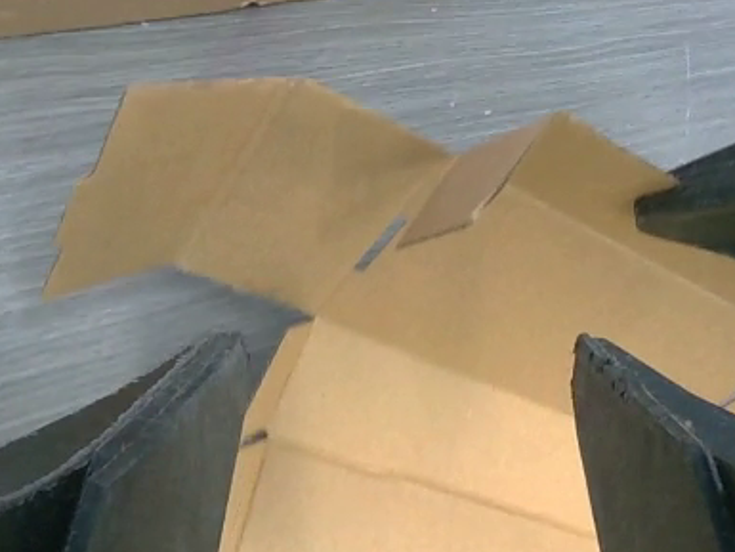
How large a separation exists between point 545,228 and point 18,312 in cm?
19.0

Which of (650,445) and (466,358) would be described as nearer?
(650,445)

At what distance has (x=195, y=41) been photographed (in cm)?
34.1

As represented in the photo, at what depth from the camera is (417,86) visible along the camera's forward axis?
38.2 cm

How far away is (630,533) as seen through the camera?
11.0 cm

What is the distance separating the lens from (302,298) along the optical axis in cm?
28.7

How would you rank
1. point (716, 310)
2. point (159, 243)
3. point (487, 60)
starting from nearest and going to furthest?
point (159, 243), point (716, 310), point (487, 60)

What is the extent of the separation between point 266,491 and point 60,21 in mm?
205

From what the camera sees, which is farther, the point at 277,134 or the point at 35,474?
the point at 277,134

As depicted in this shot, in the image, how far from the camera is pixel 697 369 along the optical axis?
29.4cm

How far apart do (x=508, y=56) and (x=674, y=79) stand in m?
0.130

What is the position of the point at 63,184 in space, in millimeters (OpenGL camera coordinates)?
(-118, 36, -300)

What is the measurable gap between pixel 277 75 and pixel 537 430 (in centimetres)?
20.3

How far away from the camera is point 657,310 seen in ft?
0.875

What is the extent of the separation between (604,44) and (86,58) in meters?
0.298

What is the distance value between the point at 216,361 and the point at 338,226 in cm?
12.3

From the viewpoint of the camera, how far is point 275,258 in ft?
0.866

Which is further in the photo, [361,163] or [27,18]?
[27,18]

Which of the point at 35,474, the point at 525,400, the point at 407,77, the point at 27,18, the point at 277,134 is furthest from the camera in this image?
the point at 407,77

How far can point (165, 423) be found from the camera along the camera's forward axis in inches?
4.17

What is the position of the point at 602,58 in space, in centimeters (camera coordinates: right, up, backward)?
(14.3, 13.3, -44.5)

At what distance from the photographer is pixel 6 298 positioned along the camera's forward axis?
0.917 feet

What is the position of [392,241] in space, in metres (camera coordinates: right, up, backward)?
(0.009, 0.012, -0.256)
